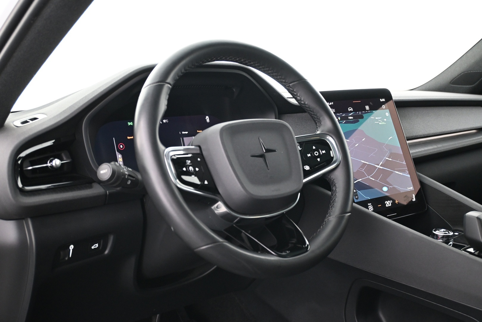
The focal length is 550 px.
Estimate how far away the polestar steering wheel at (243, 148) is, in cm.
81.4
